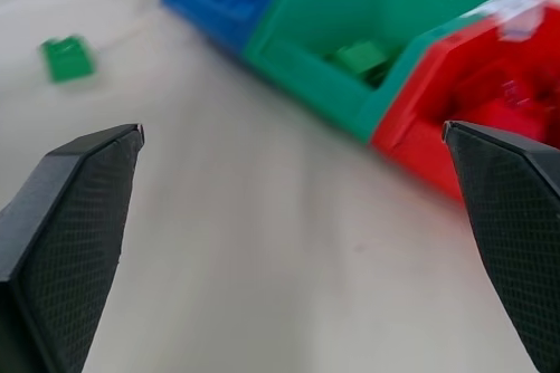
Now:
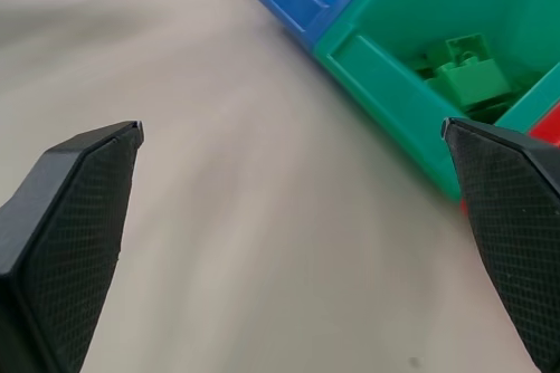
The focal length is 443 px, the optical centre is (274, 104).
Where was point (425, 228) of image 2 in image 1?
[349, 166]
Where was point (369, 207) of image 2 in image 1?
[309, 160]
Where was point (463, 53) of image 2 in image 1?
[351, 38]
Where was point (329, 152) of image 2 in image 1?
[270, 129]
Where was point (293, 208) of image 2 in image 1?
[256, 172]
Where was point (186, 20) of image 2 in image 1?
[120, 44]
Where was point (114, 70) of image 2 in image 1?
[74, 97]
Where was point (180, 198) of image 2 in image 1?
[170, 182]
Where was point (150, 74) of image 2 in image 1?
[107, 94]
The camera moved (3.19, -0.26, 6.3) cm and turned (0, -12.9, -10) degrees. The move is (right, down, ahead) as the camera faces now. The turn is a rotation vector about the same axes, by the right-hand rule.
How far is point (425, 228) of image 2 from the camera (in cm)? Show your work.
In image 1: (349, 166)
Lens distortion: small
Corrected for the turn = (349, 166) rotated by (0, 12.9, 10) degrees = (444, 192)
Shift in y = 192 - 228 = -36 px
Pixels from centre = 192 - 104 = 88 px
Depth = (focal length * move down - pixels from centre * move ahead) / shift = (443 * (-0.26) - 88 * 6.3) / (-36) = (-115.18 - 554.4) / (-36) = -669.58 / (-36) = 18.6 cm
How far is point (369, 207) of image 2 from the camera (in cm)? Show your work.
In image 1: (309, 160)
Lens distortion: small
Corrected for the turn = (309, 160) rotated by (0, 12.9, 10) degrees = (401, 177)
Shift in x = 401 - 369 = 32 px
Pixels from centre = 401 - 274 = 127 px
Depth = (focal length * move right - pixels from centre * move ahead) / shift = (443 * 3.19 - 127 * 6.3) / 32 = (1413.17 - 800.1) / 32 = 613.07 / 32 = 19.2 cm
